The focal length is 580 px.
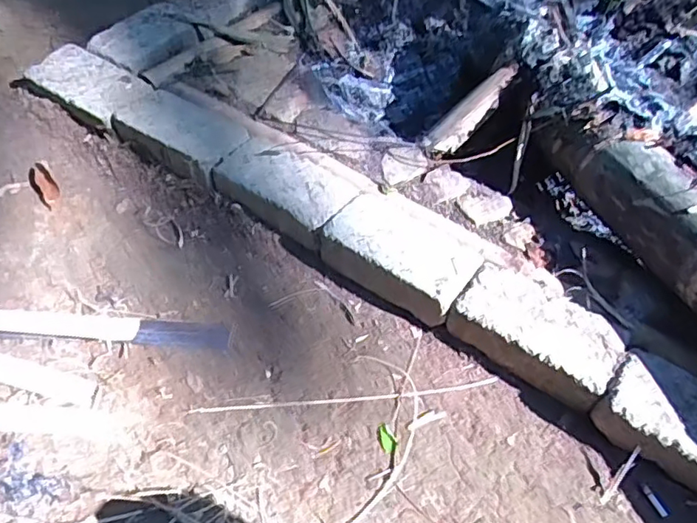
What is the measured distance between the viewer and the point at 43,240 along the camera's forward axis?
876 mm

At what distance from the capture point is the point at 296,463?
0.673 metres

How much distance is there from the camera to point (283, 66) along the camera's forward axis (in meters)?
1.081

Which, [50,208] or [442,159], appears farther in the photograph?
[442,159]

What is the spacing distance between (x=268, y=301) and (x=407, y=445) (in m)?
0.279

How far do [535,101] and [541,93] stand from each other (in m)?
0.017

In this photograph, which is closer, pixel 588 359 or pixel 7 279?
pixel 588 359

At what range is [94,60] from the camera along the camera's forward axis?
103.8 centimetres

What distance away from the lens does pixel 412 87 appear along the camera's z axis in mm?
1207

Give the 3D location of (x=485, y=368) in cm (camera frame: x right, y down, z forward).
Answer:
(18.2, 14.2, 75.5)

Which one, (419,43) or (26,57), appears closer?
(26,57)

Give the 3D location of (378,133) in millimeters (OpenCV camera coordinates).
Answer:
(54, -228, 1026)

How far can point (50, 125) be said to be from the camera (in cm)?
100.5

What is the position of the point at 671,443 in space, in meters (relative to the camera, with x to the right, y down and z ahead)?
(0.357, 0.201, 0.618)

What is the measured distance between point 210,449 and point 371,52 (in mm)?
887

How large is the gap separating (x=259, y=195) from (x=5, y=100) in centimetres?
53.6

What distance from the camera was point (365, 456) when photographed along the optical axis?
2.224 feet

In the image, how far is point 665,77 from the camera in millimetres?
1098

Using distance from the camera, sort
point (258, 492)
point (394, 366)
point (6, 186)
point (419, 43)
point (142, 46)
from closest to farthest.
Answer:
point (258, 492)
point (394, 366)
point (6, 186)
point (142, 46)
point (419, 43)

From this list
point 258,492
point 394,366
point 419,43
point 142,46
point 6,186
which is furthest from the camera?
point 419,43

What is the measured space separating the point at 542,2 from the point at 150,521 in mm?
1041

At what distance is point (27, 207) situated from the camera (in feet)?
2.978

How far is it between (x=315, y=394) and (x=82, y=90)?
66.0 cm
